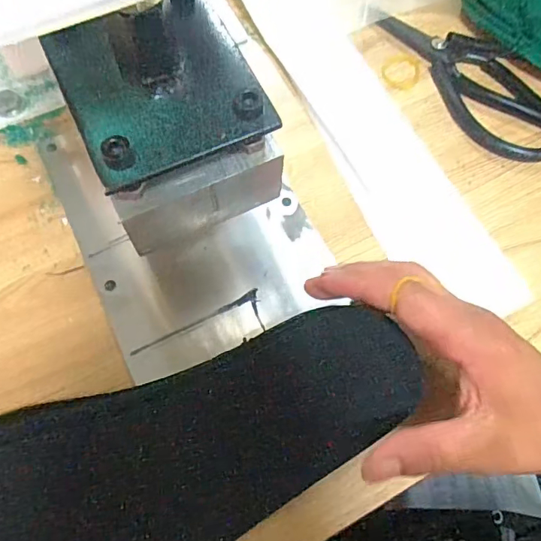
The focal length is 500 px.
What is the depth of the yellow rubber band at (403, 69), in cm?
39.2
